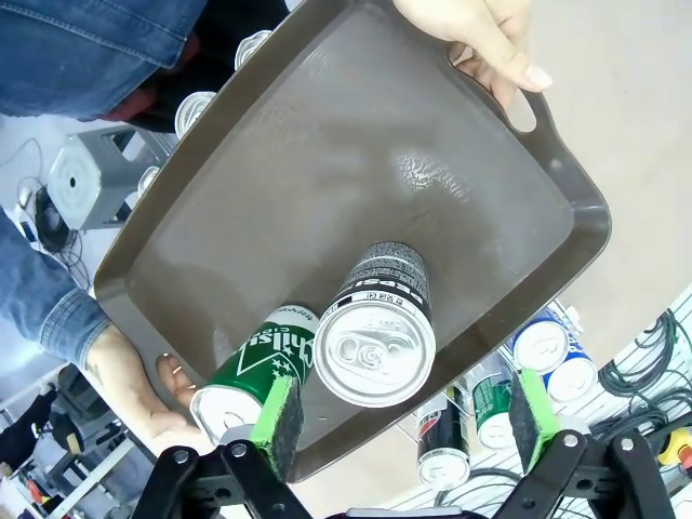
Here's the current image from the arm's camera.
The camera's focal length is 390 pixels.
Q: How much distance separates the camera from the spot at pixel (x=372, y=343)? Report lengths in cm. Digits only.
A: 16.9
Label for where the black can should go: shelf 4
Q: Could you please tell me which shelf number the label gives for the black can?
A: The label says the black can should go on shelf 4.
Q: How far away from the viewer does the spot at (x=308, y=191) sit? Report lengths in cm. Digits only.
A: 30.5
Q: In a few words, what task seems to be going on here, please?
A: Moving cans on or off a tray
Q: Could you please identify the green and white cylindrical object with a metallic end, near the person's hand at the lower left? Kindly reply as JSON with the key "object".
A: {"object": "drink can"}
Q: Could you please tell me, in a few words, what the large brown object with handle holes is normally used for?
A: Carrying or serving items
